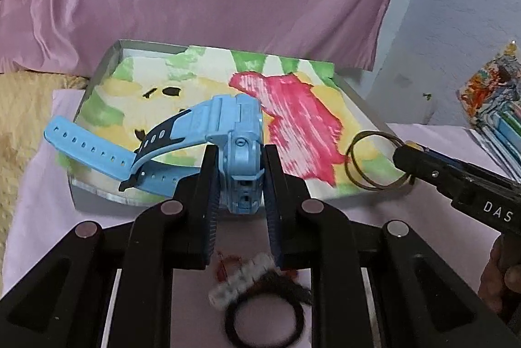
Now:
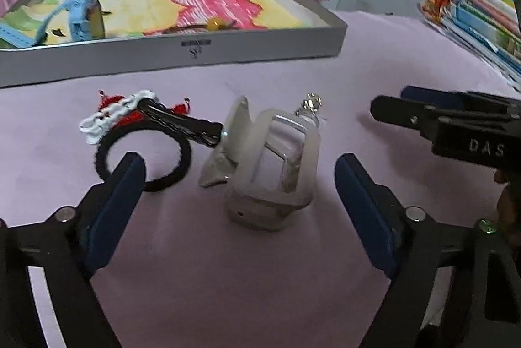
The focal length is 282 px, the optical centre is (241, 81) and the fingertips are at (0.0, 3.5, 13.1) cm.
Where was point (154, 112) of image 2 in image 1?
[274, 279]
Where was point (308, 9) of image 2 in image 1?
[378, 130]
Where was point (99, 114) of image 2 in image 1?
[226, 284]
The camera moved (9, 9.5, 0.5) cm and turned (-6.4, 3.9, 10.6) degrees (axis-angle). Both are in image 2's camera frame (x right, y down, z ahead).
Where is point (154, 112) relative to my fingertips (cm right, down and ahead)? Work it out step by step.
Match in image 1: (274, 279)
Lens distortion: too large to triangulate
Depth ≈ 16.6 cm
Right of the camera ≈ -5.3 cm
Down from the camera ≈ 1.9 cm
Offset = (right, down, depth) - fingertips = (-5.3, 1.9, 16.6) - (0.0, 3.5, 13.1) = (-5.3, -1.6, 3.5) cm
Between the fingers? no
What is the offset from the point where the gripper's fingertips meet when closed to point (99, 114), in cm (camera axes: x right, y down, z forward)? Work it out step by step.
Match in image 1: (226, 284)
Lens distortion: too large to triangulate
Depth ≈ 15.7 cm
Right of the camera ≈ -8.7 cm
Down from the camera ≈ 2.0 cm
Offset = (right, down, depth) - fingertips = (-8.7, 2.0, 15.7) - (0.0, 3.5, 13.1) = (-8.7, -1.5, 2.6) cm
Between the fingers? no
